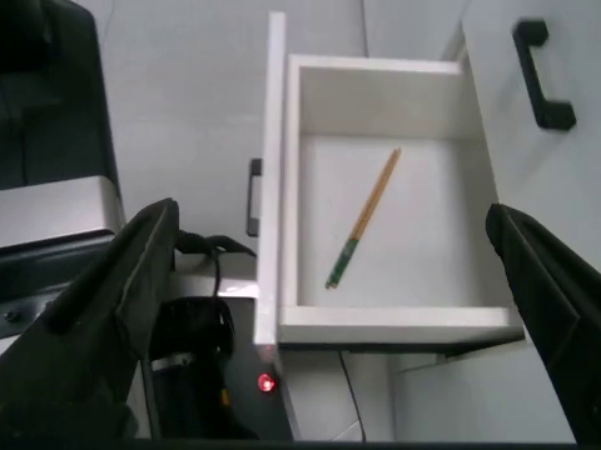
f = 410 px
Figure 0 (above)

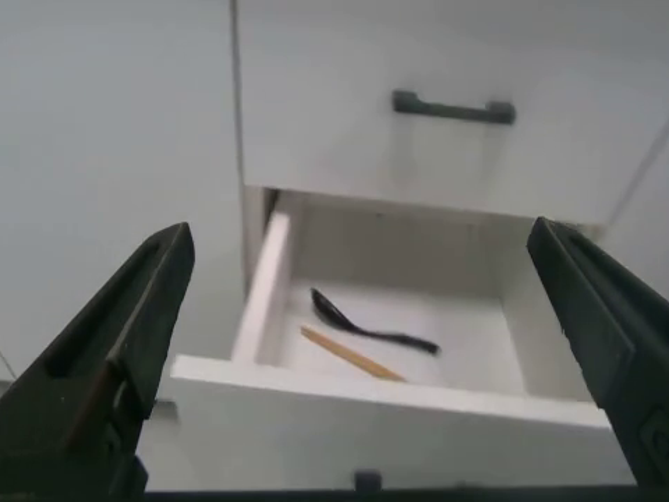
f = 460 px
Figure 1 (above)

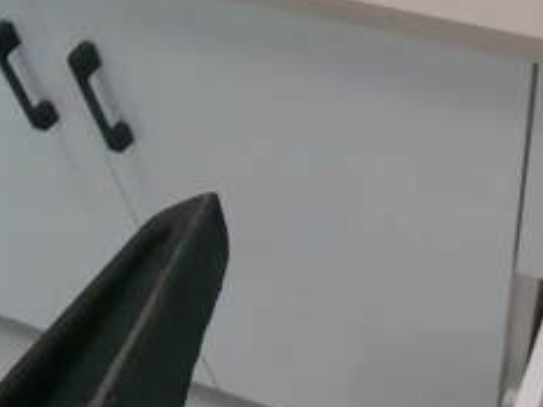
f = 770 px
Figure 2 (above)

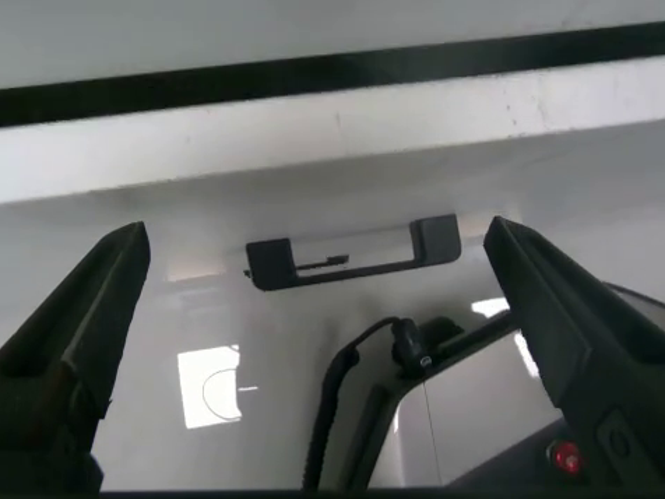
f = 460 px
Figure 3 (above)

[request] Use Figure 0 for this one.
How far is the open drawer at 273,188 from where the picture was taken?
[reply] 15.3in
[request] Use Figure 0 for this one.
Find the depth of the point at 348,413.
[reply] 23.6in
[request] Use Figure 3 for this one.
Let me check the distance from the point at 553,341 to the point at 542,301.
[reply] 0.4in
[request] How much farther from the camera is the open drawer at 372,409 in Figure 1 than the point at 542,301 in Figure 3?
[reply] 7.6in
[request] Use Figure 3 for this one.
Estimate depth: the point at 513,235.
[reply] 4.7in
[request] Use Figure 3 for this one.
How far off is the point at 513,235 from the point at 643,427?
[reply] 2.1in
